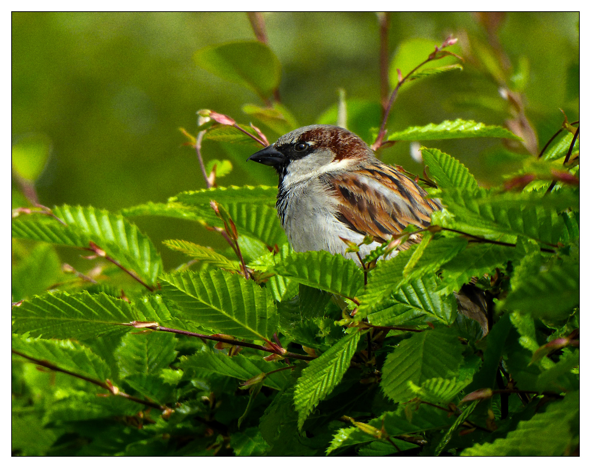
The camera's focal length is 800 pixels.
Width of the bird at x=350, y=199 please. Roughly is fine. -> approx. 5 centimeters
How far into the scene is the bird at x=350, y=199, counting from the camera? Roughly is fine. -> approx. 36 centimeters
